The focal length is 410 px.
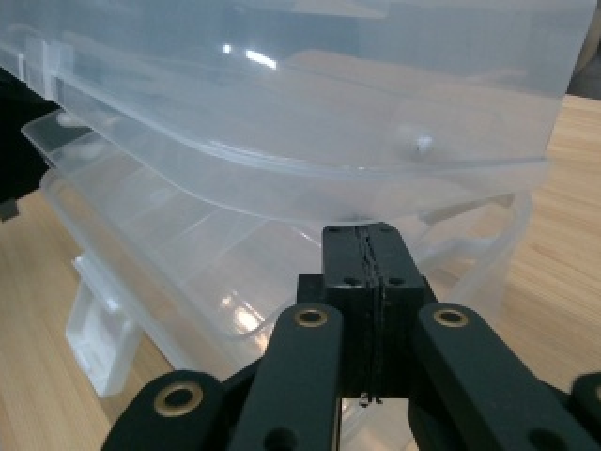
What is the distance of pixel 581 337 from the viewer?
0.794 feet

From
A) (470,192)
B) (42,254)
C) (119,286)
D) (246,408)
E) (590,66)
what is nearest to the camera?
(246,408)

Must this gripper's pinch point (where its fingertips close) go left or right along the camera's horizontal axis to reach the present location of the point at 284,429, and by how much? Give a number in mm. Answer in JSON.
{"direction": "left", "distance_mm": 17}

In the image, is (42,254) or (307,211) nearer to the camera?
(307,211)

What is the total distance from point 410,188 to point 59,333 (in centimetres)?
33.5

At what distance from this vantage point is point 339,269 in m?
0.09

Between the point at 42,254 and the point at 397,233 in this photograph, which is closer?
the point at 397,233

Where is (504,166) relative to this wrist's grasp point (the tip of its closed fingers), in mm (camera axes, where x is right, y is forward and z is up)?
(69, 51, 31)

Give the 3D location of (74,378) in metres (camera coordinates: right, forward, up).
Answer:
(-0.165, 0.306, -0.112)

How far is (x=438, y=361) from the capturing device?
6.3 cm

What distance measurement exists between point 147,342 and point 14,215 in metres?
0.32

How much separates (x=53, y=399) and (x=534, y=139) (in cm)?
34.4

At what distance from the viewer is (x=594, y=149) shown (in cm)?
36.7

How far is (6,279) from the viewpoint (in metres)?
0.42

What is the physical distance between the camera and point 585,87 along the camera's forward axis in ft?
4.91

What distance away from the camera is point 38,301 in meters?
0.38

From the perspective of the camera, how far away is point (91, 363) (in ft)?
0.81

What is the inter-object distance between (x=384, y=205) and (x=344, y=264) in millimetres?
36

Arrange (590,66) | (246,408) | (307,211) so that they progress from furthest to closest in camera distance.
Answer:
(590,66) → (307,211) → (246,408)

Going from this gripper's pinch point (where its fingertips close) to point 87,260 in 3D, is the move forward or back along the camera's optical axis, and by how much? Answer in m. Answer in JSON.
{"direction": "forward", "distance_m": 0.137}

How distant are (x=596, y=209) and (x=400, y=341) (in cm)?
32.1

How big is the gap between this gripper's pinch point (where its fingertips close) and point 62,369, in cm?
29.8

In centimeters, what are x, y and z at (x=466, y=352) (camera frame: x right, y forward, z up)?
(2.6, 6.2, -2.0)

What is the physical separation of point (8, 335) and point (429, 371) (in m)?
0.40

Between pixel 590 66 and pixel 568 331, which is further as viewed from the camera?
pixel 590 66

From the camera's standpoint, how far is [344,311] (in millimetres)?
81

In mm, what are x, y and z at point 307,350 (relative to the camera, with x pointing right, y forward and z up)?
(1, 64, -20)
